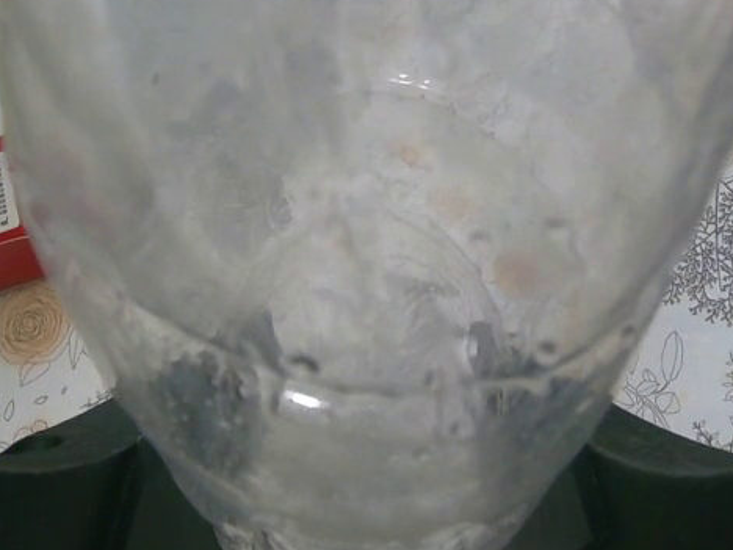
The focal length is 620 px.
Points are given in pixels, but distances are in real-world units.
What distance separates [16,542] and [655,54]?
0.299 meters

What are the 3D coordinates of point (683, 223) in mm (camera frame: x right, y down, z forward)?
(137, -22, 262)

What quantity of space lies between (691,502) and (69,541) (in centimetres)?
5.7

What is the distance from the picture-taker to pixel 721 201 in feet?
0.854

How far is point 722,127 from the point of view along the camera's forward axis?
0.885ft

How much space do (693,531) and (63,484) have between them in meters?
0.056

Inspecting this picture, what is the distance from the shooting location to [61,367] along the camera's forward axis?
0.900 ft

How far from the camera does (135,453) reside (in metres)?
0.076

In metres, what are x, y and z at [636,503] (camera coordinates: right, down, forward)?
(0.026, 0.022, 0.060)

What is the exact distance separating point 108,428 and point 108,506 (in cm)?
1.6

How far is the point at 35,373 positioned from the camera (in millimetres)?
275

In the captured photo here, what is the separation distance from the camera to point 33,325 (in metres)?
0.280

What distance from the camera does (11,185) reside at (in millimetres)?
250

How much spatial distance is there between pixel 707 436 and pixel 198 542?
0.217 meters

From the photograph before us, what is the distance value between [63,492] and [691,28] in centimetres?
31.7

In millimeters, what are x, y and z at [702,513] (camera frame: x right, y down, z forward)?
(27, 19, 49)

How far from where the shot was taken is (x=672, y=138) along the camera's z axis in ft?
0.876

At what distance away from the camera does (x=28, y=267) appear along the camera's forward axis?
27.1 cm
